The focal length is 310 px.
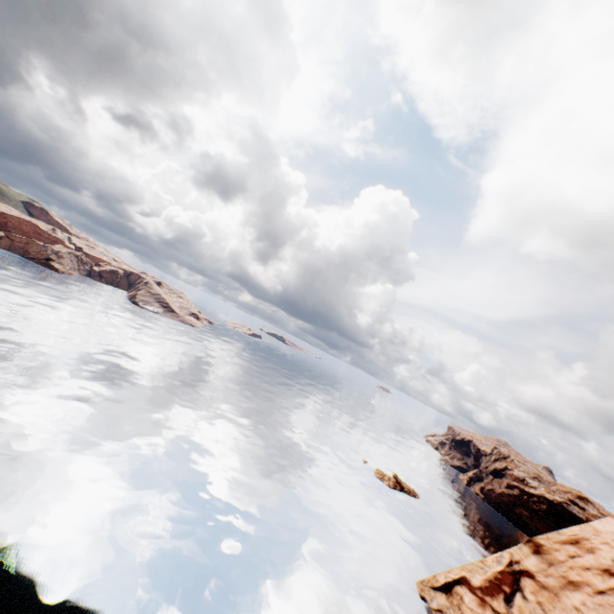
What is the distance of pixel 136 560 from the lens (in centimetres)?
2412

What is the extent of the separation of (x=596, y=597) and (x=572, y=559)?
3.90 meters

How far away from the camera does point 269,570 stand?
2930cm

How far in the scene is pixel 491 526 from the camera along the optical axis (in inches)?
2815

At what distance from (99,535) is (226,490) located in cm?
1533

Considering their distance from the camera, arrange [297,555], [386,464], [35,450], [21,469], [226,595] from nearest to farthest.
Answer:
1. [226,595]
2. [21,469]
3. [35,450]
4. [297,555]
5. [386,464]

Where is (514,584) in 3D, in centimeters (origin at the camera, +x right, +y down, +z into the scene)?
(2488, 3328, 3678)

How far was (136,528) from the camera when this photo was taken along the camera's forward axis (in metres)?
26.9

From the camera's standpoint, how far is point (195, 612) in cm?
2252

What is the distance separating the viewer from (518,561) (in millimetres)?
38469

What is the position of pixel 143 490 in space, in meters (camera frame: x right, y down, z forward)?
(-16.73, 18.79, 31.39)

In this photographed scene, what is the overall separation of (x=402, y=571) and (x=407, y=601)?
4978 mm

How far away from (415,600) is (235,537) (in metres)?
22.4

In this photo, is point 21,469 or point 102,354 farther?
point 102,354

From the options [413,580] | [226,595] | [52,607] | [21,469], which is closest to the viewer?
[52,607]

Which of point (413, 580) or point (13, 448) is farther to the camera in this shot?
point (413, 580)

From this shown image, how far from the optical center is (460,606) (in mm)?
33906

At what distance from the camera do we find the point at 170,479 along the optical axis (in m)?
34.9

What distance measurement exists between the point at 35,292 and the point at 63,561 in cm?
7896

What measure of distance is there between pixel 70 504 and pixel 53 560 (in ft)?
17.8

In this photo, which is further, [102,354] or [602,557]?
[102,354]

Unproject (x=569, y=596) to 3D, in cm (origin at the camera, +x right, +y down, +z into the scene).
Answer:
(2828, 3118, 3309)

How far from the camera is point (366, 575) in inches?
1382
